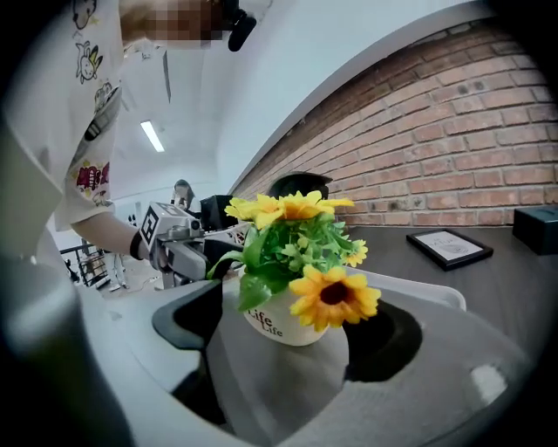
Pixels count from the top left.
<question>What depth would a depth sensor at the camera report for the spot at (x=187, y=240)?</question>
<answer>201mm</answer>
<question>The spot at (x=176, y=175) — depth?</question>
<answer>2886mm</answer>
<question>Need depth of the spot at (x=320, y=188) from the camera.</question>
<answer>450mm</answer>
<question>Out of the spot at (x=177, y=247) and the spot at (x=245, y=131), which is closer in?</question>
<answer>the spot at (x=177, y=247)</answer>
<question>How far does the camera sit from the spot at (x=377, y=237)?</question>
<answer>390mm</answer>
<question>From this vantage point, how far off is the spot at (x=231, y=142)?</question>
<answer>1598mm</answer>
<question>How far is the spot at (x=176, y=175) away from the spot at (x=245, y=131)?</question>
<answer>3006mm</answer>
<question>I need the actual distance from the spot at (x=177, y=247) to the spot at (x=320, y=188), not the on-screen one.</question>
<answer>437mm</answer>
